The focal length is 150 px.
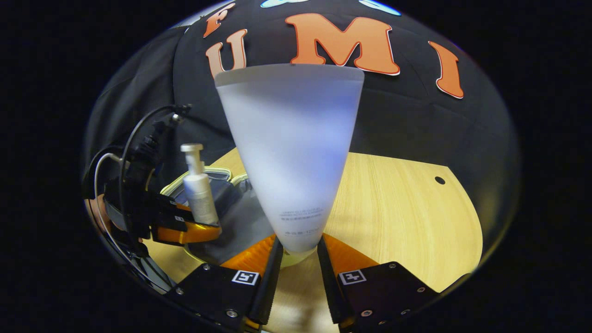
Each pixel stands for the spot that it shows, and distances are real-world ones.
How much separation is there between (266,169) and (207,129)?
0.735m

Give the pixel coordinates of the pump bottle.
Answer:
(199, 189)

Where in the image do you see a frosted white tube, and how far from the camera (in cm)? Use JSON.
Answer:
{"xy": [291, 148], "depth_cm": 5.5}

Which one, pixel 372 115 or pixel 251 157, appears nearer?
pixel 251 157

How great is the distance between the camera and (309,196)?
0.073m

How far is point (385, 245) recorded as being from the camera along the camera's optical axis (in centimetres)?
23.5

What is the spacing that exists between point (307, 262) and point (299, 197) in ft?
0.772

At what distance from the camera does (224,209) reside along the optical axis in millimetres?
300

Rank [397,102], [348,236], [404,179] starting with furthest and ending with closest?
[404,179] > [397,102] > [348,236]

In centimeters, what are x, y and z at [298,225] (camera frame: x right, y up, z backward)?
(0.0, -3.9, -8.9)

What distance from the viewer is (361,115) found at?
0.427m

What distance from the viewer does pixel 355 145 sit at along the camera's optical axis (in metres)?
0.532

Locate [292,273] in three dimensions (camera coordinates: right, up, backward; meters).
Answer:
(-0.011, -0.211, -0.209)

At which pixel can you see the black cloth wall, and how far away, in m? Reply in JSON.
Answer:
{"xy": [416, 120], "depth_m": 0.352}

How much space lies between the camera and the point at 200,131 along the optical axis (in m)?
0.603

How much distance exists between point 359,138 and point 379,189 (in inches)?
9.14

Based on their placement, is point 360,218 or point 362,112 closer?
point 360,218

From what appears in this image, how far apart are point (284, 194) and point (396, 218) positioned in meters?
0.351

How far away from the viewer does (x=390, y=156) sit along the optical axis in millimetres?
510

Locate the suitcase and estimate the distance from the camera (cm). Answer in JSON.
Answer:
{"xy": [231, 222], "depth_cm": 29.7}

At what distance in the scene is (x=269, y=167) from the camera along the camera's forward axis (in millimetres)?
62
